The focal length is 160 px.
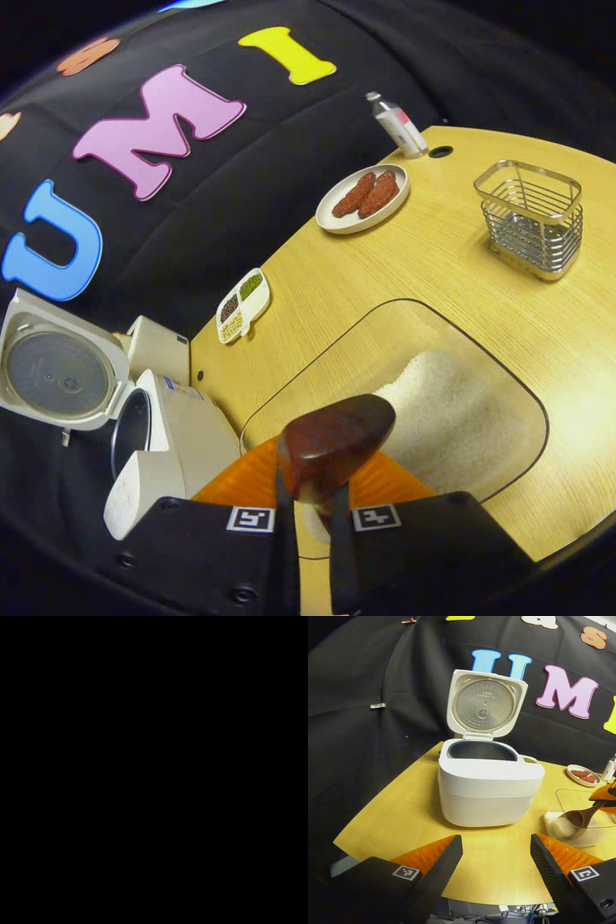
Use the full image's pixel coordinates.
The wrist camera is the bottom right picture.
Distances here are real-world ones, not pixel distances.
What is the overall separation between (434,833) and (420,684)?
89.8cm

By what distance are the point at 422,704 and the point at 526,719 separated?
633mm

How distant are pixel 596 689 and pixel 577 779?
26.50 inches

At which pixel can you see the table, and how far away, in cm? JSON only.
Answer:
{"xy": [493, 860], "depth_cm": 29.4}

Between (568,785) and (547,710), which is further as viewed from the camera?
(547,710)

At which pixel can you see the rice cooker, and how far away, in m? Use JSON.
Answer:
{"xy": [489, 789], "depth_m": 0.300}

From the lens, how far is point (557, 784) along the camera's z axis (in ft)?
1.998

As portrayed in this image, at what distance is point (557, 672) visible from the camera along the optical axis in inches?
23.84

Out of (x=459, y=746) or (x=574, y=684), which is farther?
(x=574, y=684)

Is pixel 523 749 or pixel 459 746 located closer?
pixel 459 746

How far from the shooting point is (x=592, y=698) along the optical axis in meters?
0.606

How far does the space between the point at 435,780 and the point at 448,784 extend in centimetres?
28.6

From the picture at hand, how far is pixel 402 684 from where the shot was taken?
78.9 centimetres

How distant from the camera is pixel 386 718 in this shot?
0.870 m

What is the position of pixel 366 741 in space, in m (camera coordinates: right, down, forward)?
(-0.591, -0.181, 0.816)

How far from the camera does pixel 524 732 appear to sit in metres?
0.832

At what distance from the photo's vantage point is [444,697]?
32.65 inches

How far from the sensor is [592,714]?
65.5cm

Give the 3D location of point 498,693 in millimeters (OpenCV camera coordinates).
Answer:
(108, -285, 443)
